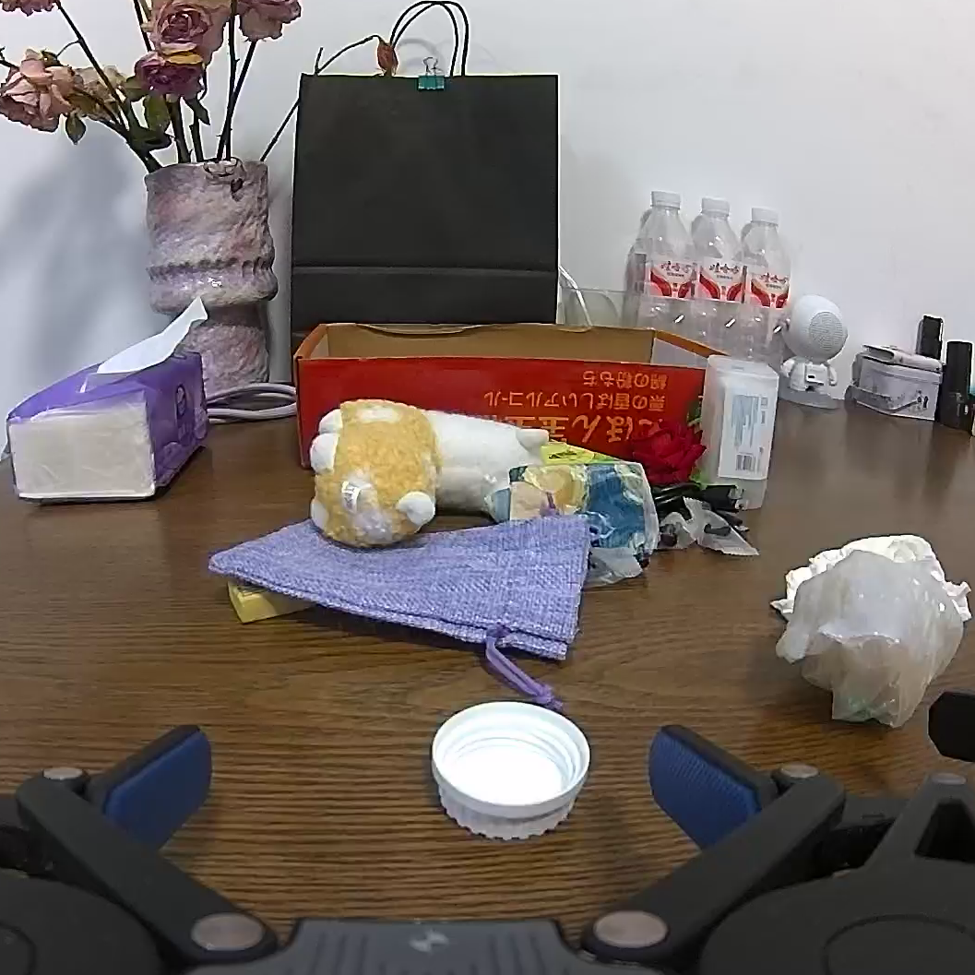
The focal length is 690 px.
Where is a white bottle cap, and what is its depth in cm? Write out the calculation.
Location: (511, 768)
Edges: (432, 771), (588, 771)
Size in pixels = 588 - 432 = 156 px
Physical size ≈ 4.0 cm
Distance from the camera = focal length · physical size / size in pixels = 690 · 4.0 / 156 = 17.7 cm
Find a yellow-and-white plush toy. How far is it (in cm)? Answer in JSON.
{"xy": [386, 473], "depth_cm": 29.2}
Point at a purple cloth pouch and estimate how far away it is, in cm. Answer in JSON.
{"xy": [426, 578], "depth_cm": 27.1}
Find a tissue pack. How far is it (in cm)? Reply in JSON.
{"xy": [109, 431], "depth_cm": 36.5}
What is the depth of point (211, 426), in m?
0.55
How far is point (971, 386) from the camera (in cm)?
71.4
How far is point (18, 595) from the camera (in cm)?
28.2
